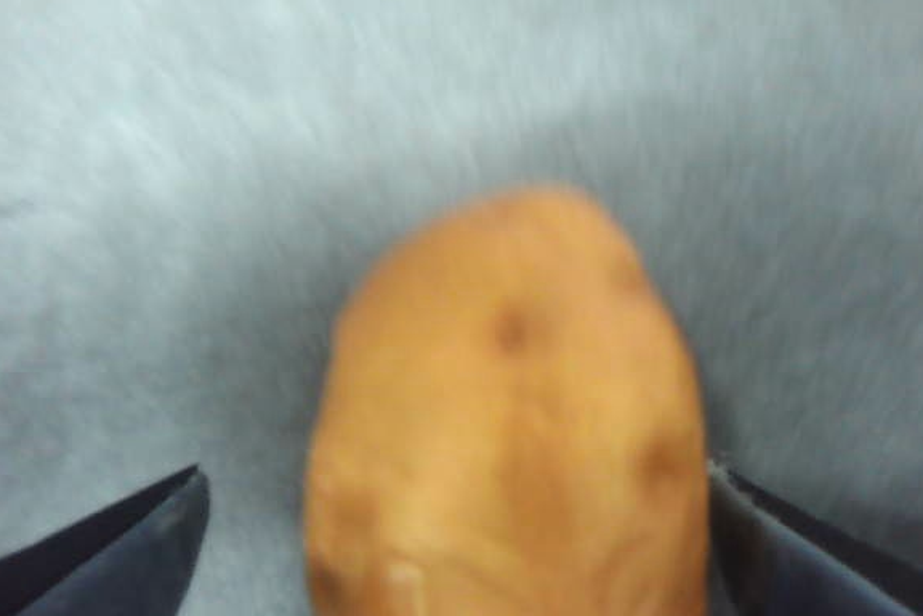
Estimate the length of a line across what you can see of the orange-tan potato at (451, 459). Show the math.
Physical size ≈ 5.9 cm
Edges: (308, 459), (705, 459)
Apparent size = 705 - 308 = 397 px
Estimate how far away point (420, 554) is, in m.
0.088
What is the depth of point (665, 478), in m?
0.096
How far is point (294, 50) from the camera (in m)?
0.189
